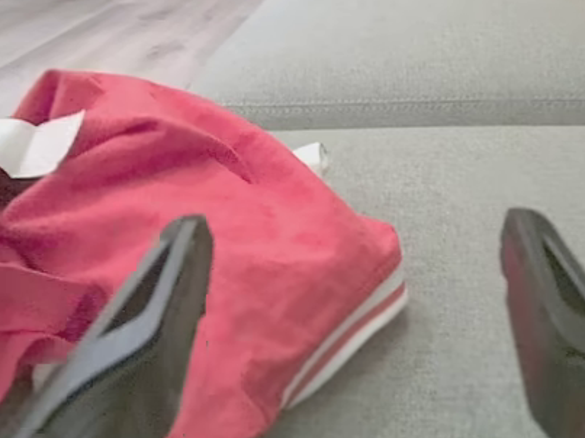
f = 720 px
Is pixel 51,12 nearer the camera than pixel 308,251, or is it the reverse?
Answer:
pixel 308,251
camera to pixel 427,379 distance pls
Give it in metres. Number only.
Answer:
0.259
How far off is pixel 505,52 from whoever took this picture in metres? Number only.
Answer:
0.689
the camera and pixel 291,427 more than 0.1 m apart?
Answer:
yes
